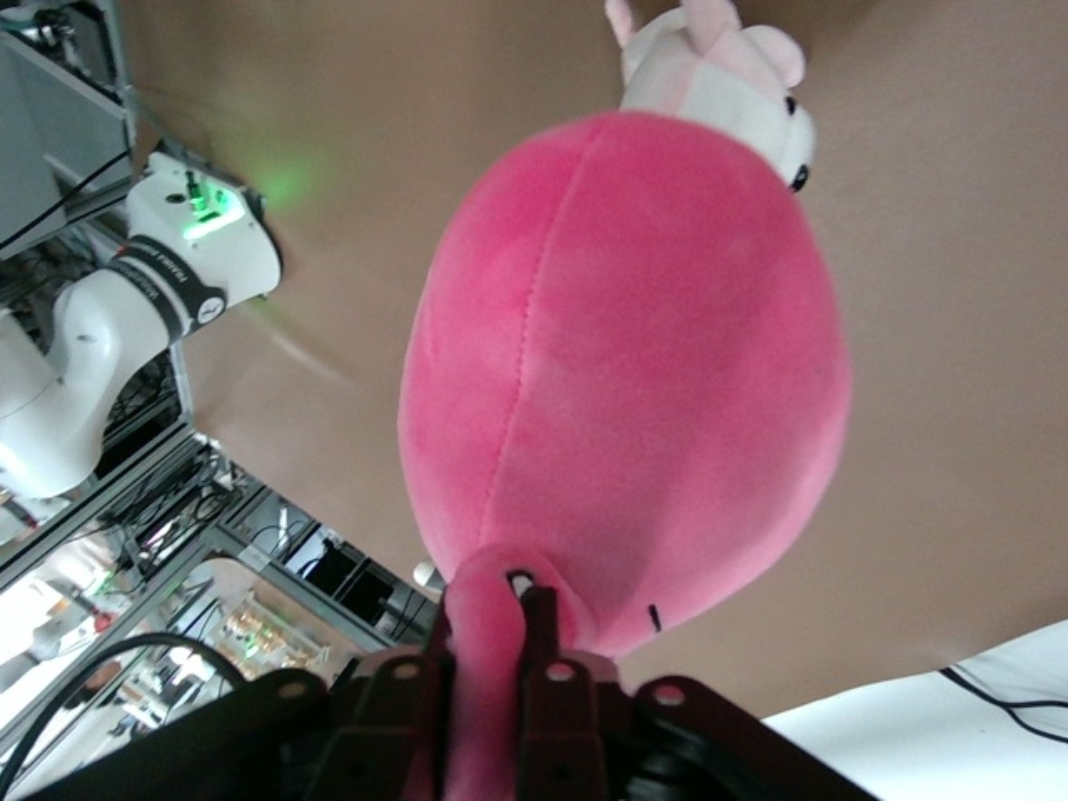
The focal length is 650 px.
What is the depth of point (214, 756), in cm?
9.6
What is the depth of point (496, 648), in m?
0.124
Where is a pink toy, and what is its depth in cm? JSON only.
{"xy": [624, 392], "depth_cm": 16.4}
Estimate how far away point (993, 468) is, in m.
0.556
